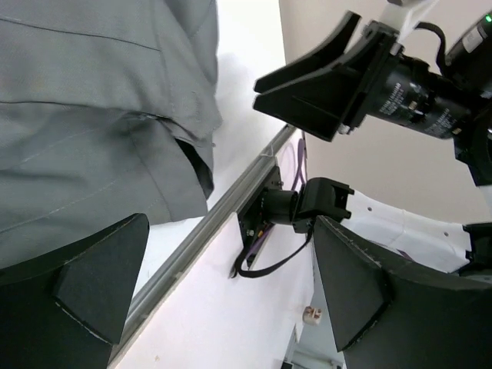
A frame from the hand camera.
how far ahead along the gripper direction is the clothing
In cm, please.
6.7 cm.
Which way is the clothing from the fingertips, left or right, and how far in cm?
Left by 6.7 cm.
